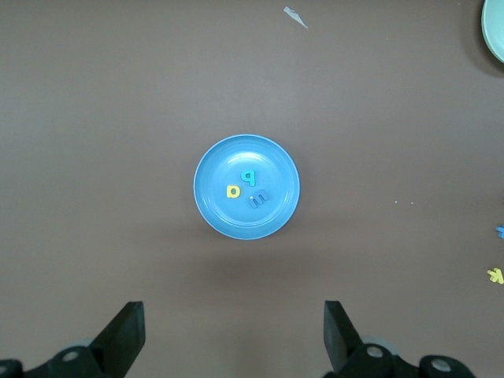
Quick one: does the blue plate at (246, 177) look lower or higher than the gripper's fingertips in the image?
Higher.
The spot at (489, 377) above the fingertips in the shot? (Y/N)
N.
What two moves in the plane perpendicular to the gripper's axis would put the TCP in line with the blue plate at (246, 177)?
Left 0.007 m; up 0.053 m.
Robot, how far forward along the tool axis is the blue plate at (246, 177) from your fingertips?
Roughly 0.428 m.
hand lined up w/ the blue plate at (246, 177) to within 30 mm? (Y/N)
N
